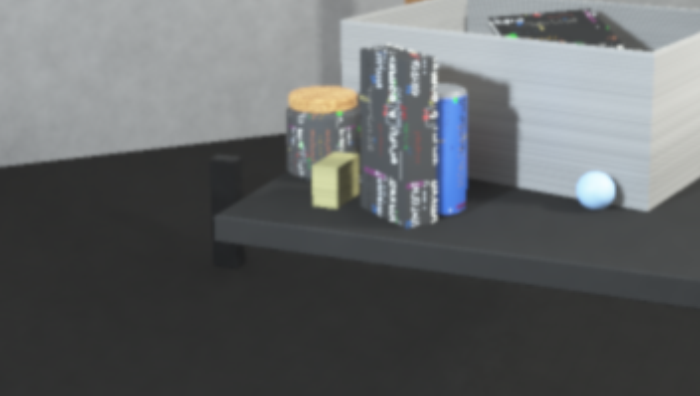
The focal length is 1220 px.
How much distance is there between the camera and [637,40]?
1.569 metres

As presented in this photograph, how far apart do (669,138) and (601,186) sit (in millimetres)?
101

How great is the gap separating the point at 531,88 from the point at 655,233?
0.218 metres

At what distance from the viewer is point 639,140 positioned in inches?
50.55

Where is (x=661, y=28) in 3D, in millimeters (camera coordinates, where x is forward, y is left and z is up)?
(1546, -397, 216)

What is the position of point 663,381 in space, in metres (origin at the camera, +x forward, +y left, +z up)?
(2.561, -0.644, -0.373)

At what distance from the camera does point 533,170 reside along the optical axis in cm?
136.8

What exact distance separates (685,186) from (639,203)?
10.7 centimetres

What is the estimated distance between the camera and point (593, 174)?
1296 millimetres

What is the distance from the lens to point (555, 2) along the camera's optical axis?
1623mm

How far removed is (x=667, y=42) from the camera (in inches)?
60.88

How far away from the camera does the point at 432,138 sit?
4.074ft

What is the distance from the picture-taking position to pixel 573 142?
1.330 meters

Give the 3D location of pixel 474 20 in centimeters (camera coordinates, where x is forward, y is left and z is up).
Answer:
(170.4, -17.5, 25.0)

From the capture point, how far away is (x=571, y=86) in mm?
1314
